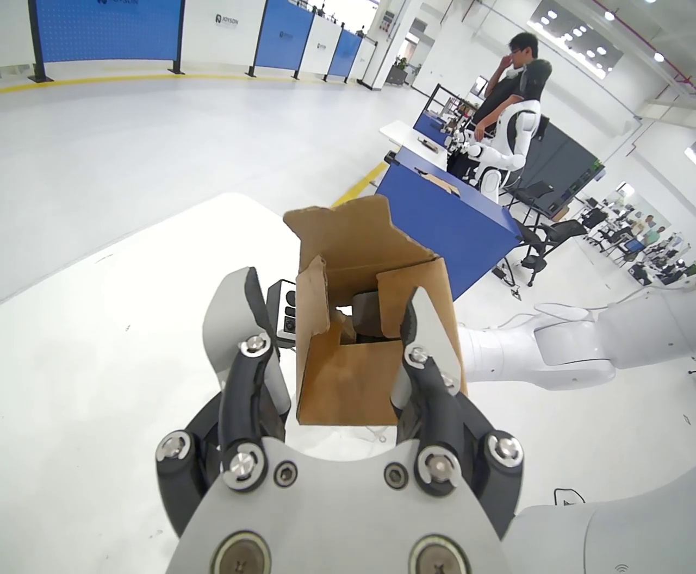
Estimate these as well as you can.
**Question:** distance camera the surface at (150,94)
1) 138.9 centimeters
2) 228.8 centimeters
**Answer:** 2

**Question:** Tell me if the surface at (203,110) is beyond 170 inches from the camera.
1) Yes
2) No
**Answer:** 2

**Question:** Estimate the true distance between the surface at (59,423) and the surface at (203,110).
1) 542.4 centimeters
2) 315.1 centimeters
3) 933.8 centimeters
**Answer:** 2

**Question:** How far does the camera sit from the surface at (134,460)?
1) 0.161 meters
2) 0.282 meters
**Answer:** 2

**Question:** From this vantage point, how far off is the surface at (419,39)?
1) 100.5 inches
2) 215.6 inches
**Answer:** 2

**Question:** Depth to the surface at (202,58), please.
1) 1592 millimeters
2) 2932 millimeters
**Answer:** 2

